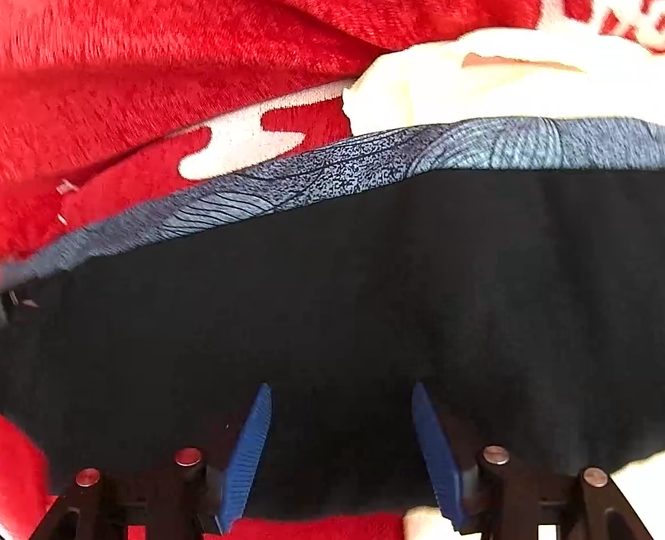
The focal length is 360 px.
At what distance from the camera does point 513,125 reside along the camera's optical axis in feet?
0.50

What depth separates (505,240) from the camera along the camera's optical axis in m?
0.13

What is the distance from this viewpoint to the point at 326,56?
0.660 feet

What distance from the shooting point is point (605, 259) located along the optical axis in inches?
4.59

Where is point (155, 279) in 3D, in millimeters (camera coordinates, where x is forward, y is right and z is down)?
(184, -100, 4)

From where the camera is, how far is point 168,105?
9.31 inches

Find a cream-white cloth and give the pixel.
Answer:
(521, 78)

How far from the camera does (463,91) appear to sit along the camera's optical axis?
188 millimetres

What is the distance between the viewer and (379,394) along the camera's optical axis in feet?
0.40

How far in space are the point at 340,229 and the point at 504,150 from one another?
0.294ft

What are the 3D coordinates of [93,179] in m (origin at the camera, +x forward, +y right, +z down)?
(0.306, -0.253, -0.102)

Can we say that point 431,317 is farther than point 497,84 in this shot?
No

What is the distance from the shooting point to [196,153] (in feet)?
0.85

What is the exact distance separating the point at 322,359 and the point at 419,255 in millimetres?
56

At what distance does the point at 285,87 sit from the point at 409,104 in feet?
0.30

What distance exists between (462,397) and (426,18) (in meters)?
0.20

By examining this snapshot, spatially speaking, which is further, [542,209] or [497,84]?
[497,84]
